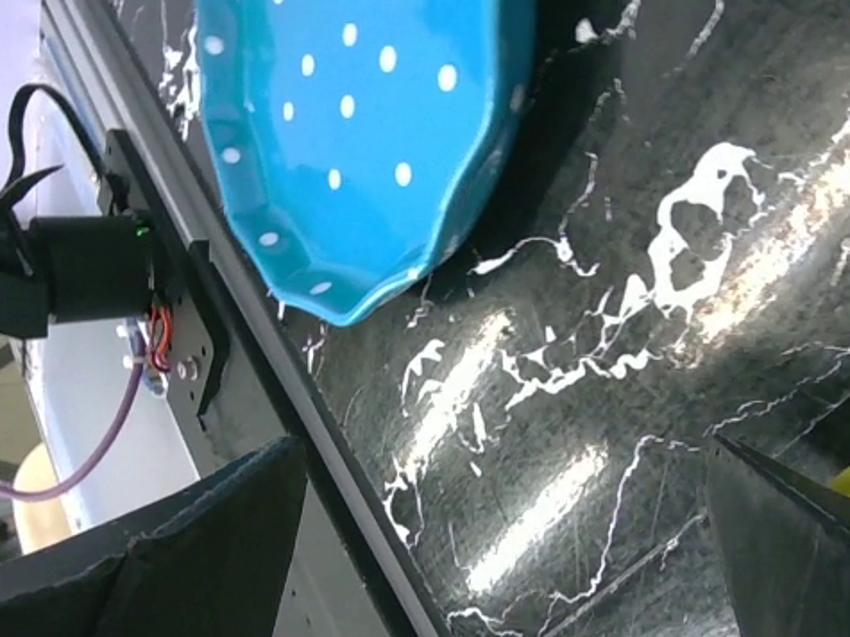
Find the distance between the blue plate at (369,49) and the camera. Use cm. No need to be exact. Digits only.
24

Left of the end effector or right of it, where's the blue plate?
left

